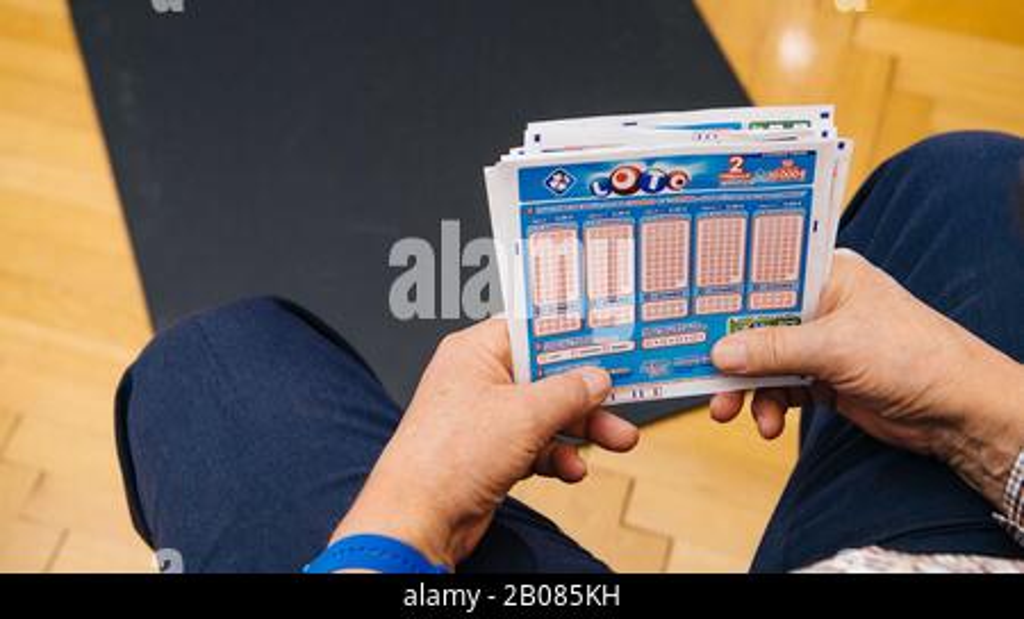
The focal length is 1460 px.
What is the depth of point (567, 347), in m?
0.724
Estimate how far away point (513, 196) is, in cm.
68.4
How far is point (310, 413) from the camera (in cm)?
75.2
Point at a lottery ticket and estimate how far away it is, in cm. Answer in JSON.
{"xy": [663, 242], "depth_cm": 71.3}
